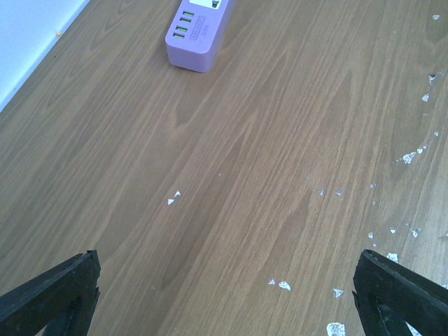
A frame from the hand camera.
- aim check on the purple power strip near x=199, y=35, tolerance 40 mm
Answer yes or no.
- no
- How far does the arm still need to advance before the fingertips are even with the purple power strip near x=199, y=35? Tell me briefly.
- About 247 mm along the axis.
